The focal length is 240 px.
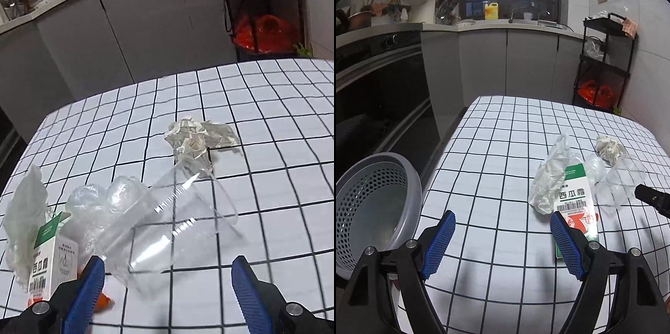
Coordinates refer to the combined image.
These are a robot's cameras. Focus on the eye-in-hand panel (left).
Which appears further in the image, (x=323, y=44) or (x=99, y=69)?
(x=99, y=69)

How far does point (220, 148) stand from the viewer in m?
0.27

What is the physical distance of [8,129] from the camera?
0.73 meters

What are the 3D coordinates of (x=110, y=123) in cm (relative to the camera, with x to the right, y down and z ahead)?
(-9.5, -7.6, 39.1)

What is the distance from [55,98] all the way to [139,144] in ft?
3.14

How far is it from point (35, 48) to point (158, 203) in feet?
3.66

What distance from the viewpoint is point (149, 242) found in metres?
0.20

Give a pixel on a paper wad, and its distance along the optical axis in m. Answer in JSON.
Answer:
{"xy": [197, 138], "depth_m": 0.233}

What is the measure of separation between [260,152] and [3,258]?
13.52 inches

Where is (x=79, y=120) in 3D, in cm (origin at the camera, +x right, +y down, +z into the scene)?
(-16.8, -9.4, 43.7)

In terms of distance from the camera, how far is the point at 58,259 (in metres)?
0.16

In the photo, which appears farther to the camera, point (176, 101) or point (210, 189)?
point (176, 101)

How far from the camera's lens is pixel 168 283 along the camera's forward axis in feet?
0.56

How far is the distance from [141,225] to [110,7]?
107.7 centimetres

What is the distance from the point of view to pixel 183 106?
35.5 cm

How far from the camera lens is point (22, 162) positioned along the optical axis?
40.4 centimetres

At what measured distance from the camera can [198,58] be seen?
3.531 feet

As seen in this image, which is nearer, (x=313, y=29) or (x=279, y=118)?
(x=279, y=118)

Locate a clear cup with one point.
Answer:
[167,228]
